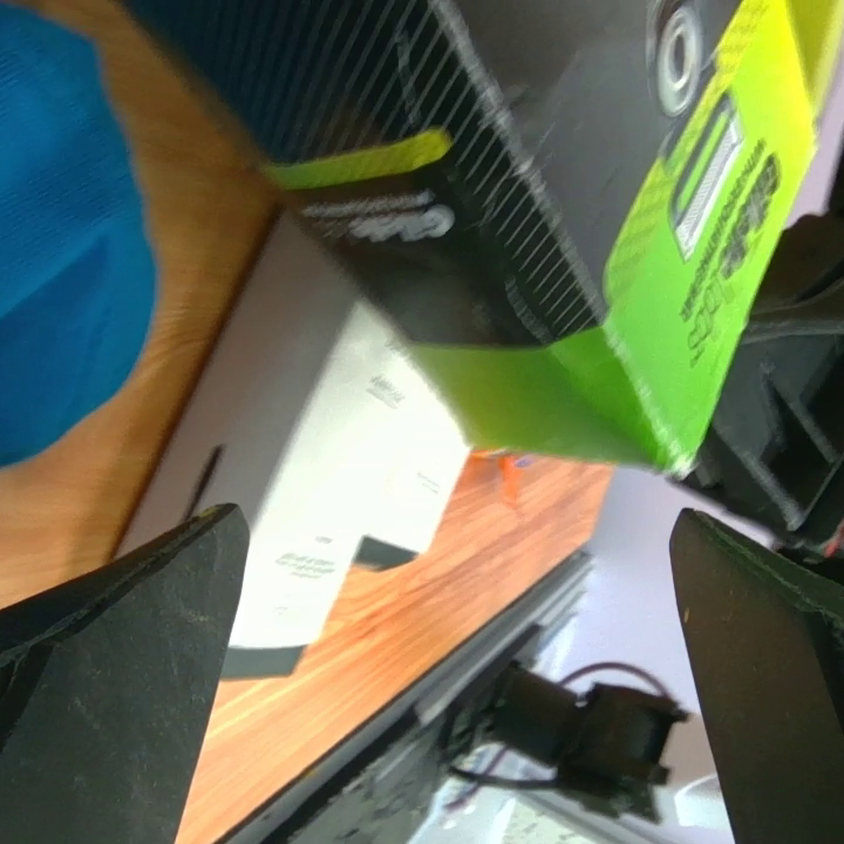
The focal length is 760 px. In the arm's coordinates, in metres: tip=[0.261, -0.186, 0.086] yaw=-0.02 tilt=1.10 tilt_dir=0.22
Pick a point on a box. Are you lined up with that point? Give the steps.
Box: at (286, 441)
Going straight down, the gripper lands at: (152, 406)
Gap right in the image ≈ 0.009 m
Gap up in the image ≈ -0.004 m
Image right, in the arm's axes = (cos(yaw), sin(yaw)) = (cos(-0.02), sin(-0.02)) = (1.000, -0.020)
Image up, in the arm's axes = (-sin(yaw), cos(yaw)) = (0.020, 1.000)
Move = gap right · image right + gap up · image up = 0.009 · (1.000, -0.020) + (-0.004) · (0.020, 1.000) = (0.009, -0.004) m
Target = tip + move = (0.261, -0.186) + (0.009, -0.004) = (0.270, -0.190) m
Distance to move = √(0.009² + (-0.004)²) = 0.010 m
Lined up (within 0.02 m)? 0.010 < 0.02, so yes
